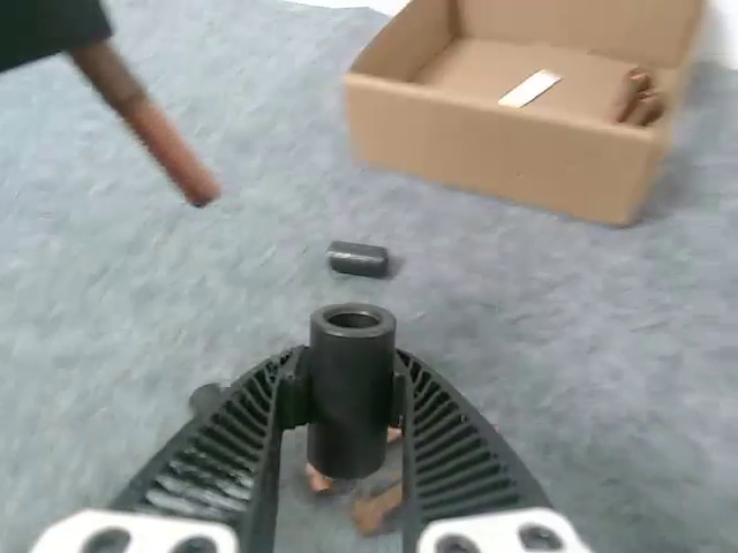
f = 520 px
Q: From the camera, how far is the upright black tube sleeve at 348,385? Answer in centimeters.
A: about 12.0 centimeters
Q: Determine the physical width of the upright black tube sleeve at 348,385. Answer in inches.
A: about 0.8 inches
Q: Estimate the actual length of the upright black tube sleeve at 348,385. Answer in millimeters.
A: about 43 millimeters
